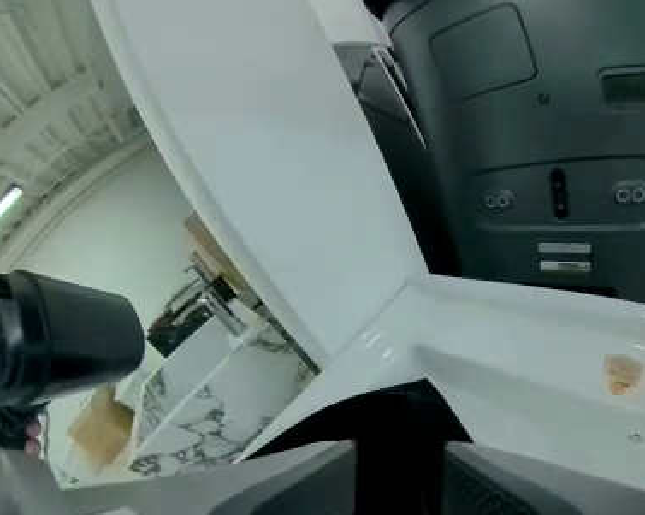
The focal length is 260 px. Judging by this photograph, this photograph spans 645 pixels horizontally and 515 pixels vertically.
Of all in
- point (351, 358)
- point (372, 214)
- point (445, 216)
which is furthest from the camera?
point (445, 216)

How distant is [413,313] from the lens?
0.362 metres

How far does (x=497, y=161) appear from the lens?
0.399 m

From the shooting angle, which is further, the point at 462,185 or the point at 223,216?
the point at 462,185

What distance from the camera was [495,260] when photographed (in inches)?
19.39

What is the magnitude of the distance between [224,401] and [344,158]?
543 millimetres

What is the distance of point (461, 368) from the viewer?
259 mm

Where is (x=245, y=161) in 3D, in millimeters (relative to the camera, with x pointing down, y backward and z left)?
(-111, -315, 91)

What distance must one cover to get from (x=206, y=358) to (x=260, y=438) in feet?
2.354

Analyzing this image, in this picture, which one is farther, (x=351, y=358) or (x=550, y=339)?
(x=351, y=358)

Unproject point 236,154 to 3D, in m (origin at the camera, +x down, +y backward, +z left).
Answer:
(-0.118, -0.310, 0.100)

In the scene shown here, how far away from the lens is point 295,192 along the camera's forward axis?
0.344 m

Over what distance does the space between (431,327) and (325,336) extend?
15.2cm

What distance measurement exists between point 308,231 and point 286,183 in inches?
2.58

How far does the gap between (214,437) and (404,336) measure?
0.510 m

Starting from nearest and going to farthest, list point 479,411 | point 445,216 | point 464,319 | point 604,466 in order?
point 604,466 < point 479,411 < point 464,319 < point 445,216

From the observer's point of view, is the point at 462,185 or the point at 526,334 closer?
the point at 526,334

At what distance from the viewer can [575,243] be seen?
1.076 ft

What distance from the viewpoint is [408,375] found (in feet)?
1.029

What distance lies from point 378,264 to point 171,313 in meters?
1.399

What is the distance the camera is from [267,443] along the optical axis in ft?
0.857

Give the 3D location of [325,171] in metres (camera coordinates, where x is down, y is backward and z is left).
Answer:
(-0.116, -0.363, -0.002)

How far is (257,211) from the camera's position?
32.3 cm
